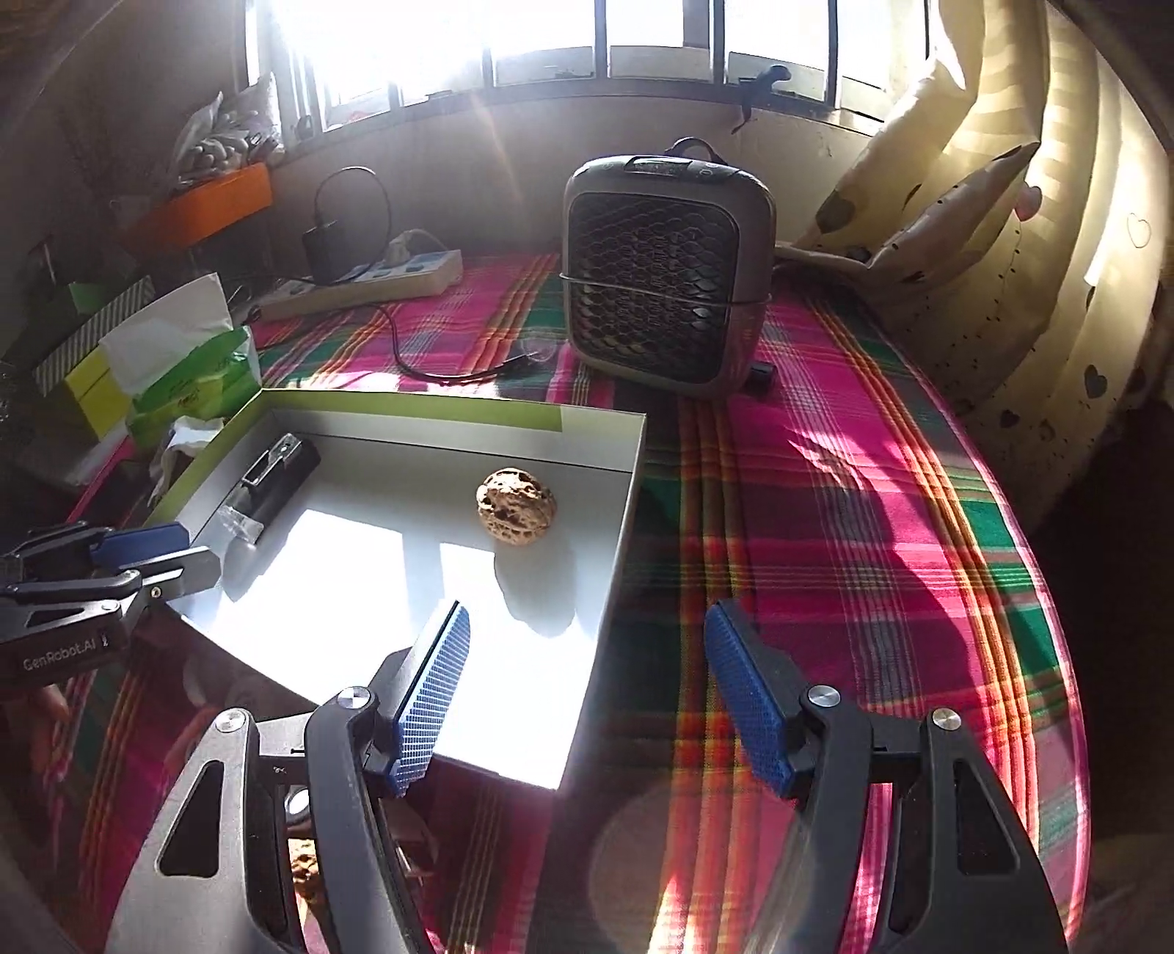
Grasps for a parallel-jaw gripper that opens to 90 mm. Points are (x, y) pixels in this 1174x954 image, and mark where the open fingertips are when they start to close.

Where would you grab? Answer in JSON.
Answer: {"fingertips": [[216, 518], [278, 535]]}

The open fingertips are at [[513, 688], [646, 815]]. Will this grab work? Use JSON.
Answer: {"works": true}

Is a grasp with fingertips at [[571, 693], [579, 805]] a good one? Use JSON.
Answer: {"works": false, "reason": "finger_hits_object"}

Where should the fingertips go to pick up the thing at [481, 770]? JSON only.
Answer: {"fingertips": [[533, 709], [620, 787]]}

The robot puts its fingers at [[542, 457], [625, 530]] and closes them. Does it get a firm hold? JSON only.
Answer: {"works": false, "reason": "misses"}

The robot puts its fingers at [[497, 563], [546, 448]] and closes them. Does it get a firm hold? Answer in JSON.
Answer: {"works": false, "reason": "blocked"}

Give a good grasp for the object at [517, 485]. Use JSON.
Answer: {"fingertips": [[490, 591], [542, 467]]}

